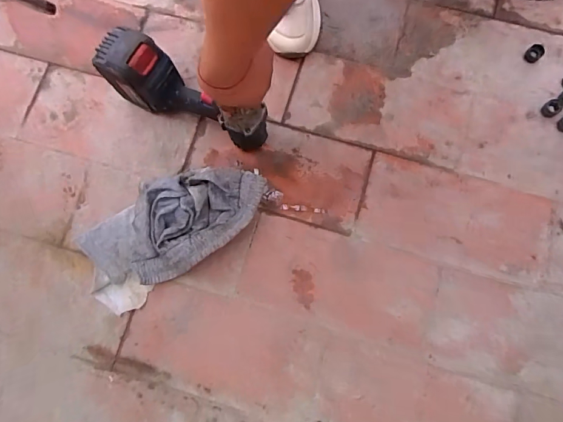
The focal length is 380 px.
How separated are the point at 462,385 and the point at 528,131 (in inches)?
16.56

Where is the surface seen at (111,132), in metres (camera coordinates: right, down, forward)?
(-0.295, -0.136, 0.669)

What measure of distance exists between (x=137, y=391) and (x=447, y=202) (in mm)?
567

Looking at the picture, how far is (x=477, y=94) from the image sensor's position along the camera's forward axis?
634 mm

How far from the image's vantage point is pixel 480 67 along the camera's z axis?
64.4 centimetres

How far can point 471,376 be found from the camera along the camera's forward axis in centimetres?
55.8

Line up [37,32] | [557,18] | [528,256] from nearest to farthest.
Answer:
[528,256], [557,18], [37,32]

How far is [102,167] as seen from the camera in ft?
2.172

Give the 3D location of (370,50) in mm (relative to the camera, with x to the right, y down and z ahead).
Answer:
(159, -287, 661)

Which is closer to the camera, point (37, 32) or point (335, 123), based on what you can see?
point (335, 123)

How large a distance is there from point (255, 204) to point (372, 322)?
0.844ft

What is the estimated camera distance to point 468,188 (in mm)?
607

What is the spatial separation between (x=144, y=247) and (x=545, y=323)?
24.68 inches

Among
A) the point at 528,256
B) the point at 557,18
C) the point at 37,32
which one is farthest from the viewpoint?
the point at 37,32

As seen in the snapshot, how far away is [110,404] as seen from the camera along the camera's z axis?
1.966 ft

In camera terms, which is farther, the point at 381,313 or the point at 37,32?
the point at 37,32

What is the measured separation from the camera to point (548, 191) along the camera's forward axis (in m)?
0.601

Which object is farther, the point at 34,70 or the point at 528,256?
the point at 34,70

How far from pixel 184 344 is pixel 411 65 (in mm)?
600

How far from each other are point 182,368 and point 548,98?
738mm

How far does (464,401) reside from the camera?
0.557 meters

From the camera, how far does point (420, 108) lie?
2.091 feet

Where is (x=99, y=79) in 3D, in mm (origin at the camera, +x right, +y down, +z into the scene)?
(-324, -236, 688)
